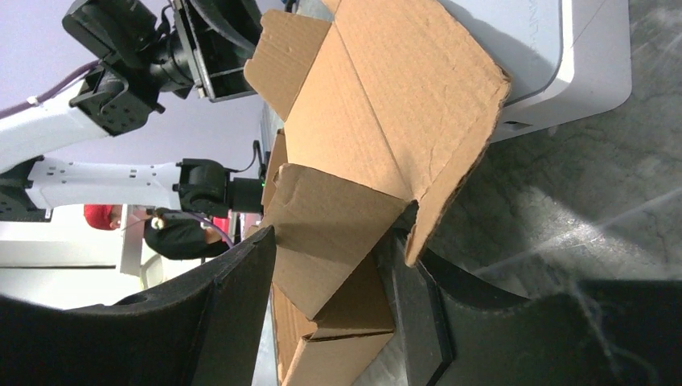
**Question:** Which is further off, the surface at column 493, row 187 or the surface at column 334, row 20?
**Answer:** the surface at column 334, row 20

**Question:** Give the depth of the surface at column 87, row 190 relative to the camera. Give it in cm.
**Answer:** 50.4 cm

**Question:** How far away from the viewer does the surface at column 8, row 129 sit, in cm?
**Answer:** 40.0 cm

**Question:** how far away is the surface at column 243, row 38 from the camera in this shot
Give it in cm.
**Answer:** 30.5 cm

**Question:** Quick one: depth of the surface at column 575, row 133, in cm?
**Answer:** 10.4 cm

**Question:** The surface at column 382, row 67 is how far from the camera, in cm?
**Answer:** 16.3 cm

